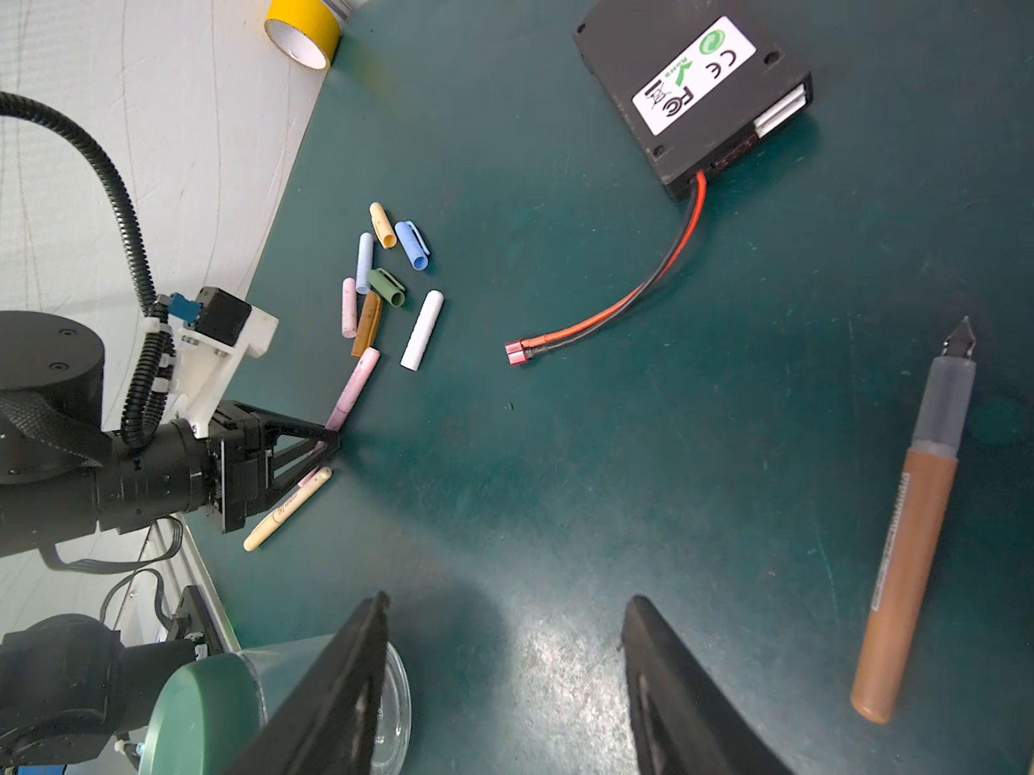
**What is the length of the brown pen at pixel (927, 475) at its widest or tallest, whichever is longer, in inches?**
roughly 5.0 inches

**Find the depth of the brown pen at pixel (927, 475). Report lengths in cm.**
roughly 13.9 centimeters

